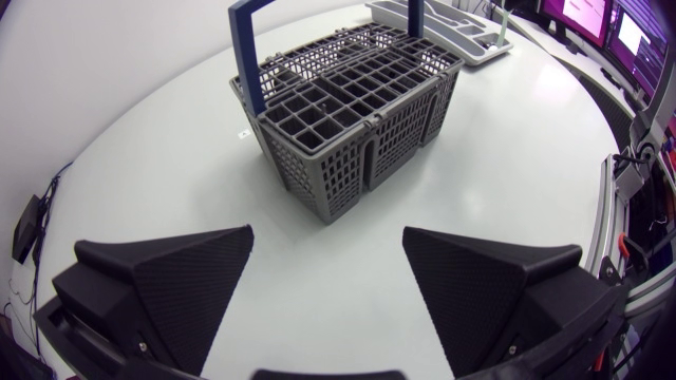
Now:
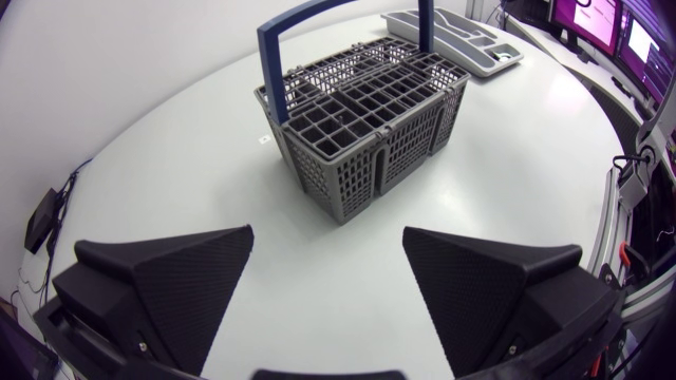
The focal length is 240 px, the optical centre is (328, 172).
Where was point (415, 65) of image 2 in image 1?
[405, 50]
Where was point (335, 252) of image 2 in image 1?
[322, 254]
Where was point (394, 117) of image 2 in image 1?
[384, 104]
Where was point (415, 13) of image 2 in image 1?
[401, 1]
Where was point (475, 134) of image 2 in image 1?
[467, 124]
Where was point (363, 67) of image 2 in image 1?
[348, 52]
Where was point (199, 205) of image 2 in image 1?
[176, 206]
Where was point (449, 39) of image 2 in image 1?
[437, 27]
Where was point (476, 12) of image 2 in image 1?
[463, 2]
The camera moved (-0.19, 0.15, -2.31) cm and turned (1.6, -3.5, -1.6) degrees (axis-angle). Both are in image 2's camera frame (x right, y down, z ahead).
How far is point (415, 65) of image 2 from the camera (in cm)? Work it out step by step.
In image 1: (405, 50)
Lens distortion: too large to triangulate
Depth by eye ≈ 25.6 cm
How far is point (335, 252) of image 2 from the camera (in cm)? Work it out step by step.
In image 1: (322, 254)
Lens distortion: small
With the camera's turn undone = (322, 254) rotated by (-1.6, 3.5, 1.6) degrees = (334, 262)
Disparity in y = 262 − 252 = 10 px
Pixels from centre = 262 − 172 = 90 px
Depth = (focal length × move down − pixels from centre × move ahead) ÷ disparity = (240 × 0.15 − 90 × (-2.31)) ÷ 10 = (36 − (-207.9)) ÷ 10 = 243.9 ÷ 10 = 24.4 cm
